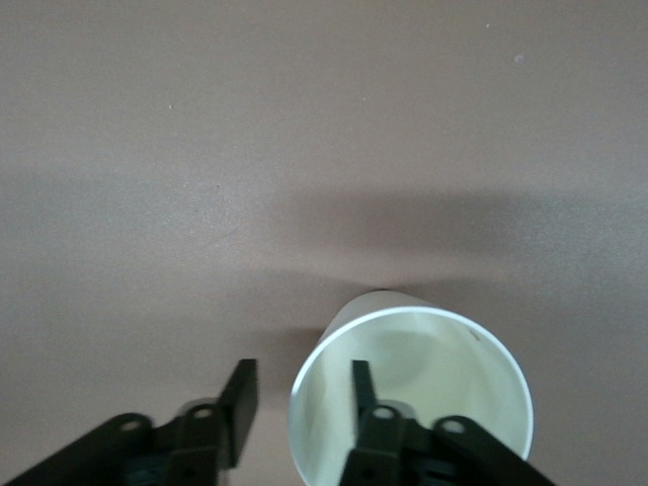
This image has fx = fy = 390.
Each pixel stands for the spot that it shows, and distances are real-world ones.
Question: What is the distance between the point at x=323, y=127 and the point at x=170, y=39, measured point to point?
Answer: 9.0 cm

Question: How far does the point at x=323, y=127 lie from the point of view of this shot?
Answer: 20.0 cm

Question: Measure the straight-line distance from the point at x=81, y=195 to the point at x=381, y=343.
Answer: 17.7 cm

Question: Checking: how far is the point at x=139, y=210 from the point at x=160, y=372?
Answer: 8.8 cm

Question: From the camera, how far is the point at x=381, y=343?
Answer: 20.5 cm

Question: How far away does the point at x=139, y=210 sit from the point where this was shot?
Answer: 20.6 cm

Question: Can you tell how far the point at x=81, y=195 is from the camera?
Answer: 20.6 cm

